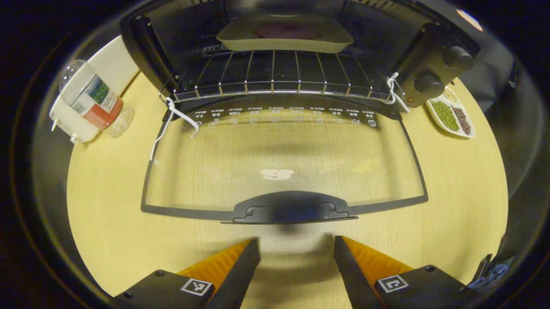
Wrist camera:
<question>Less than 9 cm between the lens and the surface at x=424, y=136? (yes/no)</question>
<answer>no</answer>
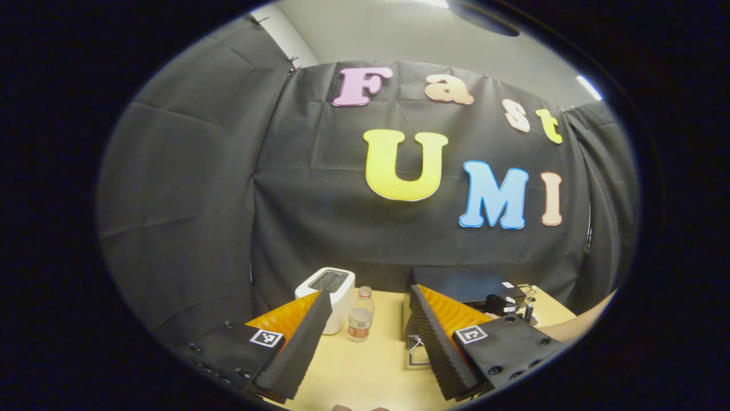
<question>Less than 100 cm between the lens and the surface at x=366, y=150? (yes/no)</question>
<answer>yes</answer>
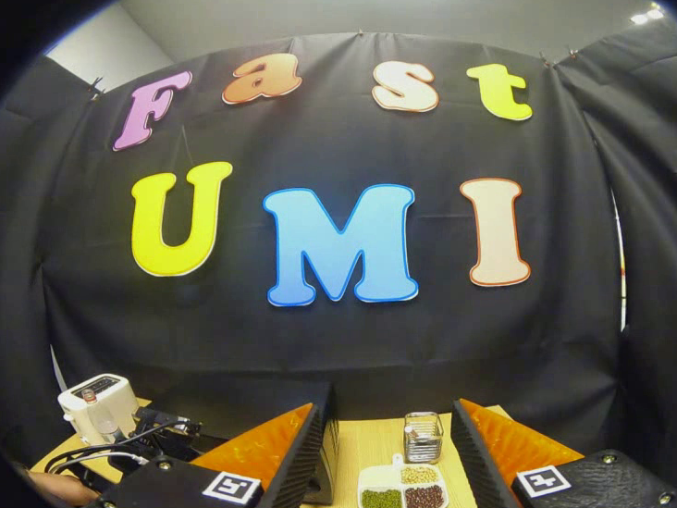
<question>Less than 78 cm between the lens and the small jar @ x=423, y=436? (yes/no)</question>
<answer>yes</answer>
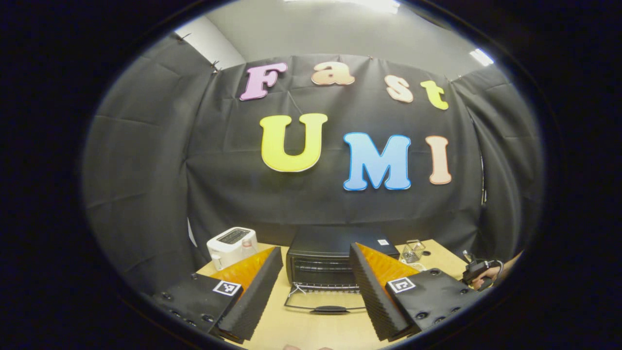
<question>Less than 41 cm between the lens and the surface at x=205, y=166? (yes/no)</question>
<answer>no</answer>
